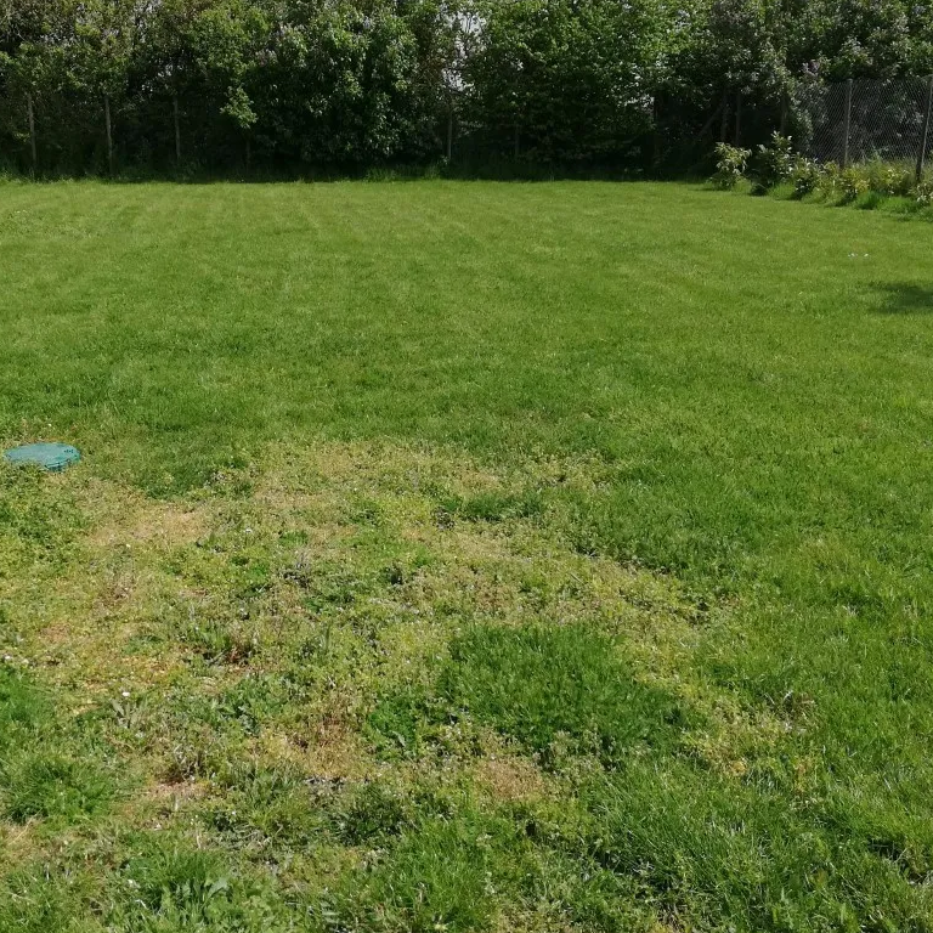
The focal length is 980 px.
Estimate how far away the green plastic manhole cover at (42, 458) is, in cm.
498.0
